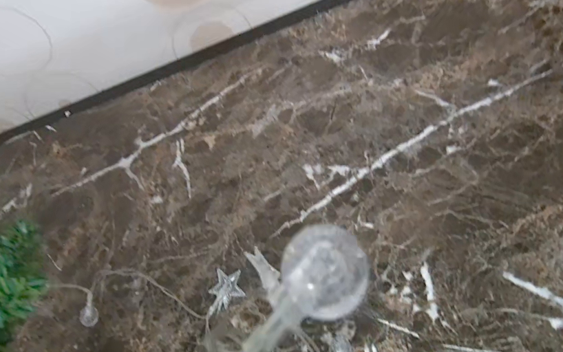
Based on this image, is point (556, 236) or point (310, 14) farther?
point (310, 14)

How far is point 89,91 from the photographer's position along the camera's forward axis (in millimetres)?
603

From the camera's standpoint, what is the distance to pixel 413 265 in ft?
1.26

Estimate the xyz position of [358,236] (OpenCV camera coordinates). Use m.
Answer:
(0.063, 0.046, 0.407)

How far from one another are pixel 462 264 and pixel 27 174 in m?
0.49

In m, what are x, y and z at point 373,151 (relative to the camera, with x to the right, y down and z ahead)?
(0.082, -0.023, 0.432)

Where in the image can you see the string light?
(323,271)

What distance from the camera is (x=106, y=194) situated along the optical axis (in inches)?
19.77

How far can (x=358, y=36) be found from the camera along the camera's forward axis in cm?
48.7

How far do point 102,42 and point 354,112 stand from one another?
0.32 metres

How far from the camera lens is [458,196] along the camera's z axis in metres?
0.40

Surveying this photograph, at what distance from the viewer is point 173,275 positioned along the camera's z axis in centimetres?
44.2

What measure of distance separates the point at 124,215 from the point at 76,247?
0.06 metres

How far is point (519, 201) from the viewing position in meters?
0.38

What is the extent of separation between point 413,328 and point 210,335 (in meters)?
0.17

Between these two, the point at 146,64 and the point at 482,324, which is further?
the point at 146,64

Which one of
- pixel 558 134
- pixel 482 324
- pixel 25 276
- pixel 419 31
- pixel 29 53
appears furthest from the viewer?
pixel 29 53

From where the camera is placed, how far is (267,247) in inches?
16.77
